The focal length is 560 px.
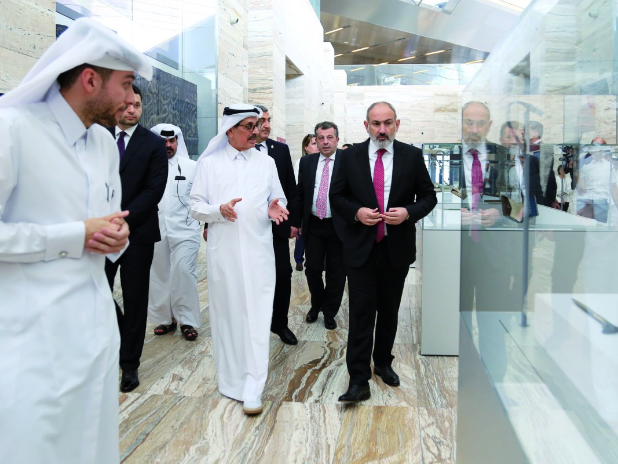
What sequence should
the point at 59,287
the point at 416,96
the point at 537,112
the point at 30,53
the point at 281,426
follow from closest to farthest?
the point at 537,112
the point at 59,287
the point at 281,426
the point at 30,53
the point at 416,96

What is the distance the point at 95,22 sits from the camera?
1685 millimetres

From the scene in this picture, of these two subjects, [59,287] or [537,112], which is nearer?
[537,112]

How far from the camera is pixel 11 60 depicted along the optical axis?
367 centimetres

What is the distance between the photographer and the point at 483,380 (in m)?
1.86

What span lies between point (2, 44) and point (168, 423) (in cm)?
263

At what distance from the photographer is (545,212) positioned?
4.30ft

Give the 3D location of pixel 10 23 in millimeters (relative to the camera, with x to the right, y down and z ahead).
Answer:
(-1972, -1373, 3656)

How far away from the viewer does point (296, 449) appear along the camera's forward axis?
289 cm

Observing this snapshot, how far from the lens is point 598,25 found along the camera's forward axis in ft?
3.43

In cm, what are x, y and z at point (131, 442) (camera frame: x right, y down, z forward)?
(-93, 111, 293)

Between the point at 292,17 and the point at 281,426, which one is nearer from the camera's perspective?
the point at 281,426

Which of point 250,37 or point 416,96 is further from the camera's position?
point 416,96

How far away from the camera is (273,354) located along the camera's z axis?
14.6 feet

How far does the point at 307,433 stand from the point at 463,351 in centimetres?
117

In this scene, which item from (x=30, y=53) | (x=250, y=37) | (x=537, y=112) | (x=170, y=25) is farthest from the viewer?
(x=250, y=37)

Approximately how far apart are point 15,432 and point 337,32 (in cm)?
2845

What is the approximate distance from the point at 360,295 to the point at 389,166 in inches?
32.8

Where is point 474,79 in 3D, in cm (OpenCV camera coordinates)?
(72, -66, 246)

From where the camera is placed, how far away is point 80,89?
173cm

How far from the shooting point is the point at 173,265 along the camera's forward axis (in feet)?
16.4

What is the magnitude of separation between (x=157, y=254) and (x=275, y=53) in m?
6.53

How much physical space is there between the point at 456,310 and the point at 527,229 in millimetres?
3066
